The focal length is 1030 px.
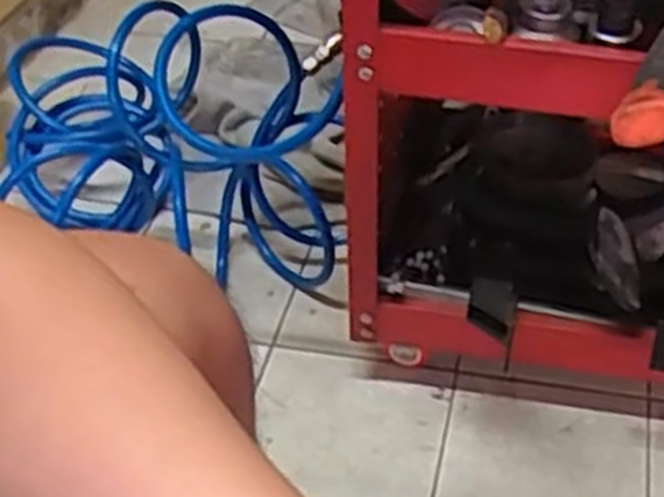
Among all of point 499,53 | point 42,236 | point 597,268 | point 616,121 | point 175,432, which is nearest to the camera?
point 175,432

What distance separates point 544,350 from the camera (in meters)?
0.959

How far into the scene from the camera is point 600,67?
0.764 meters

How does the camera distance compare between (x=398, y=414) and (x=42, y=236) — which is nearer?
(x=42, y=236)

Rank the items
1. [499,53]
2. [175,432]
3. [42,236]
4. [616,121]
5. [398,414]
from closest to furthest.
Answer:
1. [175,432]
2. [42,236]
3. [616,121]
4. [499,53]
5. [398,414]

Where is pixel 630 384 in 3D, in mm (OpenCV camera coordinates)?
(304, 139, 1021)

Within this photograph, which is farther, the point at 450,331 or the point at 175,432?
the point at 450,331

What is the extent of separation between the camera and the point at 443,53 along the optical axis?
2.574 feet

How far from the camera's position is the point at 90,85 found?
125.8 centimetres

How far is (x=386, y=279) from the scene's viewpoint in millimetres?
979

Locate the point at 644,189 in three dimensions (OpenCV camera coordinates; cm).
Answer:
(34.8, -6.6, 111.6)

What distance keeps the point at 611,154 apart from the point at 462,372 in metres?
0.327

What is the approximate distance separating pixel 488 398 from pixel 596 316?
0.146 m

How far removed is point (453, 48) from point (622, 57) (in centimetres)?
12.9

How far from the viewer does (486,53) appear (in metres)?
0.775

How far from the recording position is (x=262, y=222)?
3.910 ft

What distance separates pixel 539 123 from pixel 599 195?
0.144m

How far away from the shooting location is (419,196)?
1.096 meters

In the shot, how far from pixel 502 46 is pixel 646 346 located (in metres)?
0.337

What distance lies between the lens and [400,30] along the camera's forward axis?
2.573ft

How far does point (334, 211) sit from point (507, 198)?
208 mm

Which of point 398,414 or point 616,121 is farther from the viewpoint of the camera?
point 398,414

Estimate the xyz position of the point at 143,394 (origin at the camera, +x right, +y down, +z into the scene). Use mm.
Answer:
(-58, 46, 337)
